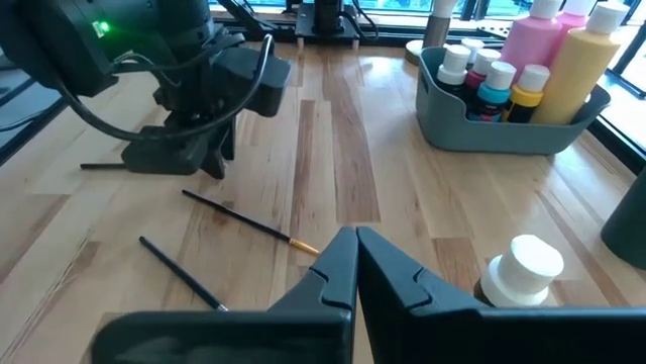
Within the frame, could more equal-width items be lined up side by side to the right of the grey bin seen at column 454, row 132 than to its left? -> No
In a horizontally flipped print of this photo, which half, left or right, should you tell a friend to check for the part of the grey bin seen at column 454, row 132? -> Left
